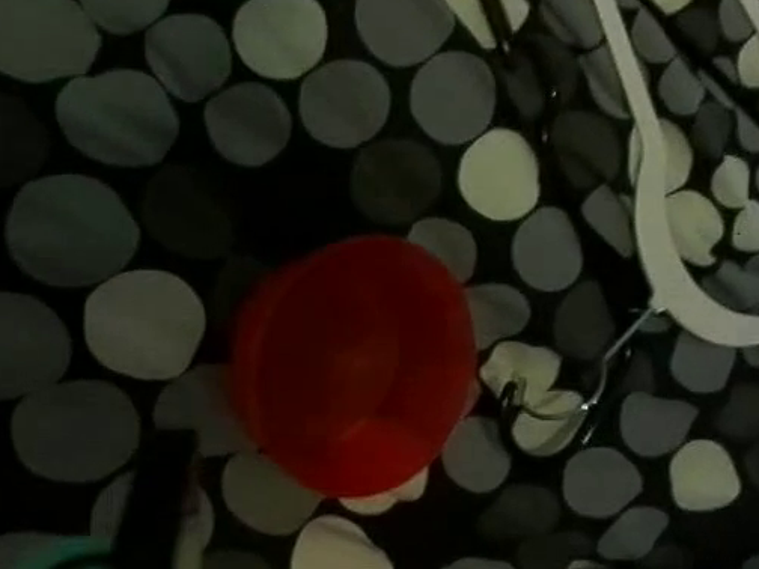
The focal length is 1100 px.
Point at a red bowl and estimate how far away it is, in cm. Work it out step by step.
Location: (356, 360)
Opposite edges: (243, 425), (467, 313)
Size in the image = sqrt((467 - 243)^2 + (425 - 313)^2) = 250 px
Actual size: about 12.2 cm
Distance = focal length * actual size / size in the image = 1100 * 12.2 / 250 = 53.7 cm
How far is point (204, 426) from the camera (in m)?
0.52
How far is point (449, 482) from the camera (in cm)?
56.3
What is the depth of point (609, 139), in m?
0.55
